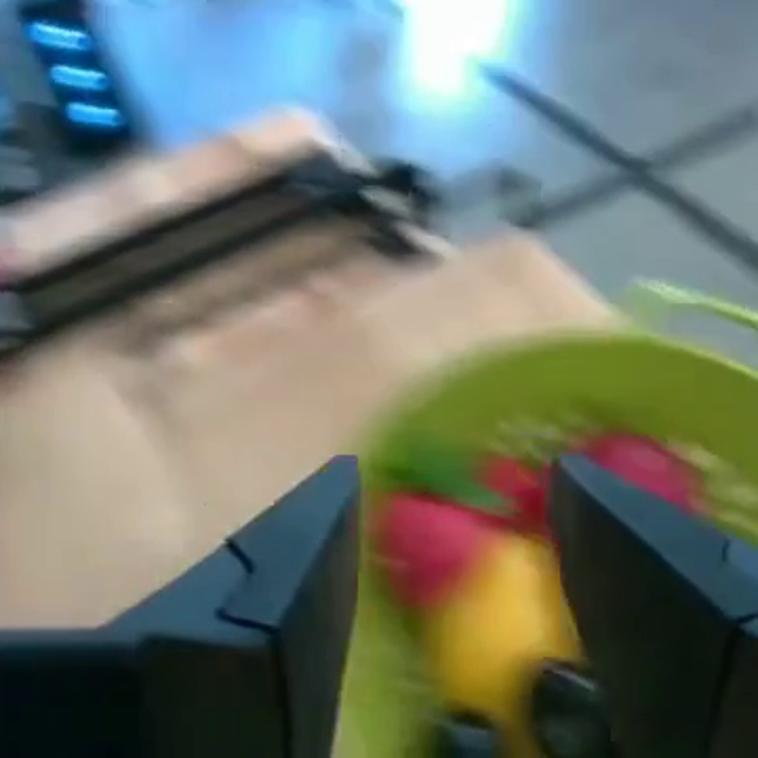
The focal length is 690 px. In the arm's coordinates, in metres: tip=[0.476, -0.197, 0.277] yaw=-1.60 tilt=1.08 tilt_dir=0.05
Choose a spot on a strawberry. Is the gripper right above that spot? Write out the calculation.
Strawberry: pixel (434, 533)
Spot straight below the gripper: (491, 670)
Gap right in the picture ≈ -0.013 m
Gap up in the picture ≈ 0.032 m
Picture right, in the arm's axes = (cos(yaw), sin(yaw)) = (cos(-1.60), sin(-1.60)) = (-0.029, -1.000)
Picture up, in the arm's axes = (-sin(yaw), cos(yaw)) = (1.000, -0.029)
Move = gap right × picture right + gap up × picture up = -0.013 × (-0.029, -1.000) + 0.032 × (1.000, -0.029) = (0.032, 0.012) m
Goal = tip + move = (0.476, -0.197) + (0.032, 0.012) = (0.508, -0.185) m
Distance to move = √(0.032² + 0.012²) = 0.034 m
Lined up (within 0.02 m)? 0.034 ≥ 0.02, so no
